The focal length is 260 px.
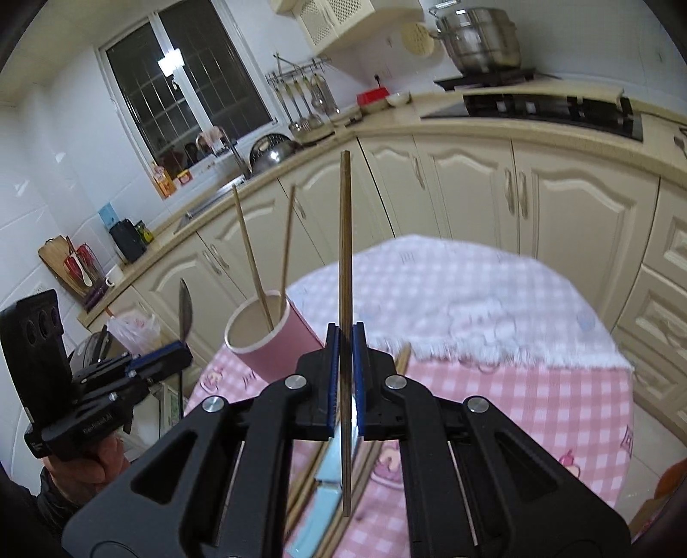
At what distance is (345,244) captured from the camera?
0.457 feet

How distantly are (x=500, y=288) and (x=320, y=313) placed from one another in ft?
0.816

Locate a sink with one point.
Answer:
(214, 200)

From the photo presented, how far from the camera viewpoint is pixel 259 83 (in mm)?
1368

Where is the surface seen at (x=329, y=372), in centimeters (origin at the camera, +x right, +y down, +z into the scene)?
(-0.6, 3.9, 9.0)

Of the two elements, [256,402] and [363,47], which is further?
[363,47]

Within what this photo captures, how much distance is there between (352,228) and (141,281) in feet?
3.615

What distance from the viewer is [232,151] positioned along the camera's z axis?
4.370 ft

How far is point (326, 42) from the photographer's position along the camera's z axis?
3.888 feet

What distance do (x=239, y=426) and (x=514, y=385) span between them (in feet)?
0.780

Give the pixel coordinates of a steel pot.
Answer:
(481, 38)

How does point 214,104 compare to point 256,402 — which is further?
point 214,104

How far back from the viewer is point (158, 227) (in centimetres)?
137.1

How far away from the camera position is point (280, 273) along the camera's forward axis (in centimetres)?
127.7

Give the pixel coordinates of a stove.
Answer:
(554, 113)

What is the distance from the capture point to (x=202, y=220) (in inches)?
39.95

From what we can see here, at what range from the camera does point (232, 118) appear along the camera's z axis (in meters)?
1.427

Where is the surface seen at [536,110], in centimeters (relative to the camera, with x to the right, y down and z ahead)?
(50.3, -40.7, 47.3)

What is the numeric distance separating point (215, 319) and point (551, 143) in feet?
4.846

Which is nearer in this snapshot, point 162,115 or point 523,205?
point 523,205
